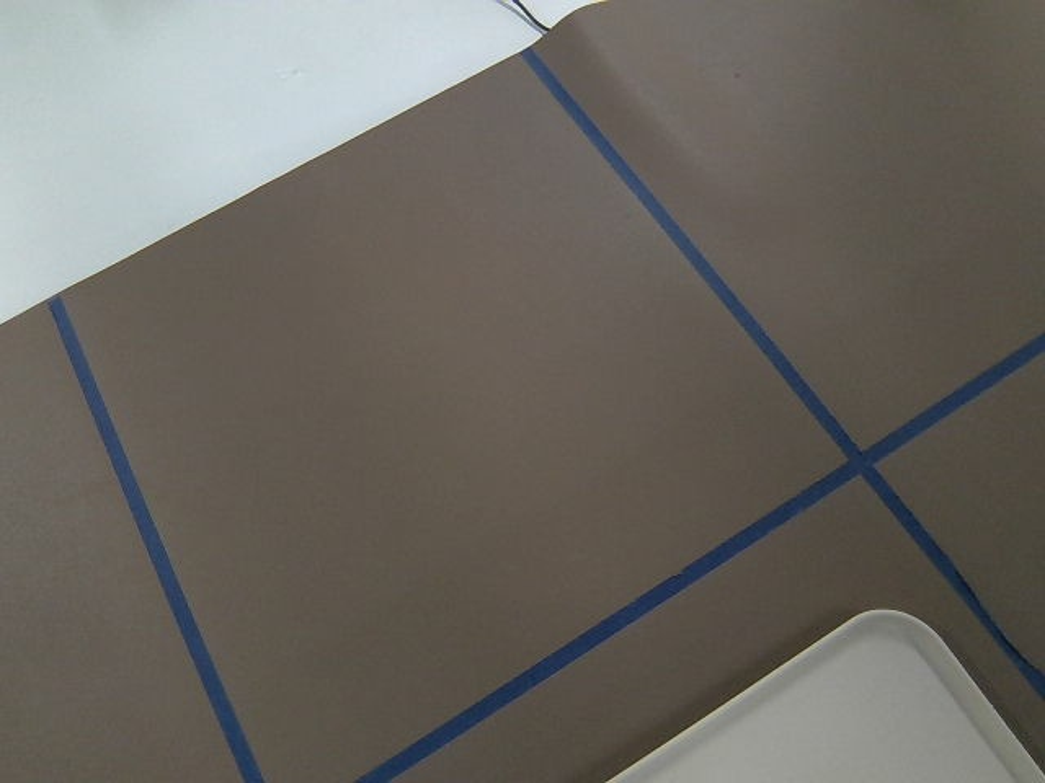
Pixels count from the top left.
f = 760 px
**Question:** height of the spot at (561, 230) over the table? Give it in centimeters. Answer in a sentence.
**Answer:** It's 0.0 centimeters up.

